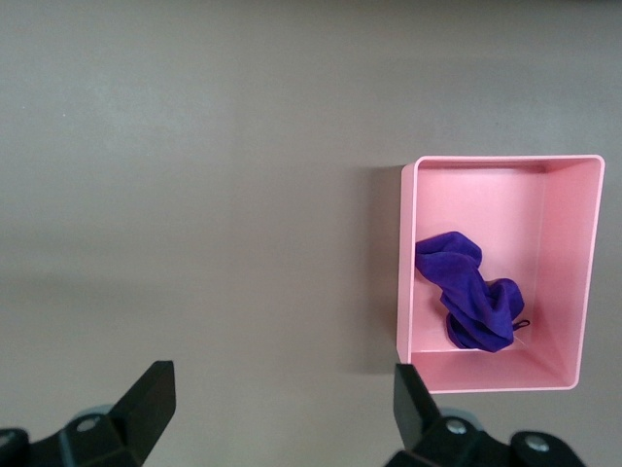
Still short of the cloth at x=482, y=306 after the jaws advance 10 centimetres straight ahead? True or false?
True.
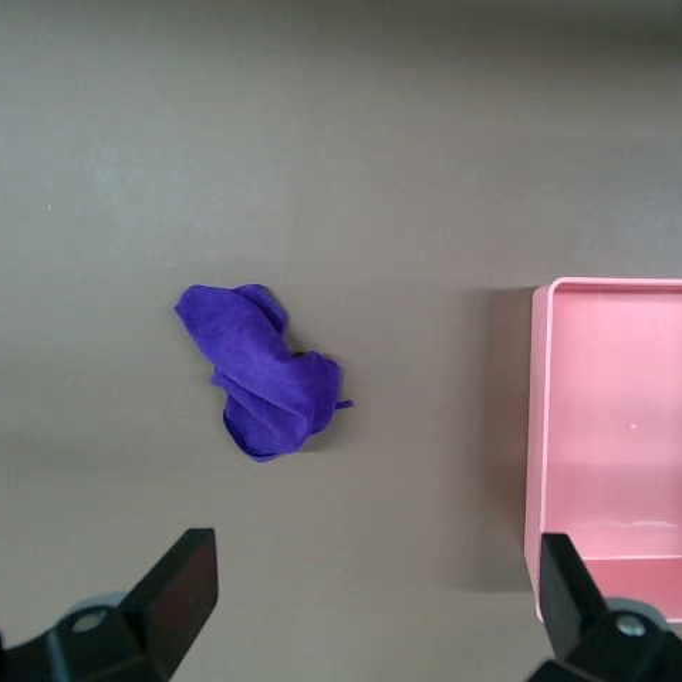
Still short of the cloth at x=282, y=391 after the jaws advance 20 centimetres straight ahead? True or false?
True.
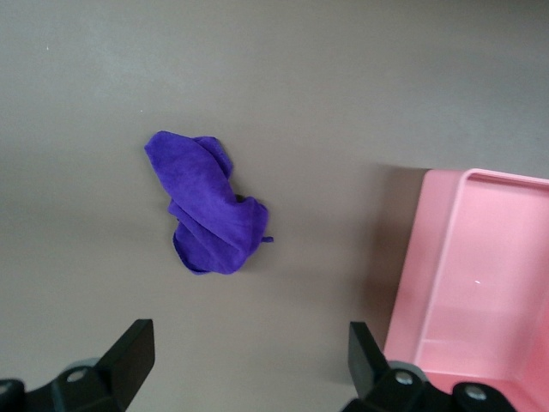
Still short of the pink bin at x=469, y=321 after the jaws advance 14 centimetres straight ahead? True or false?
True.
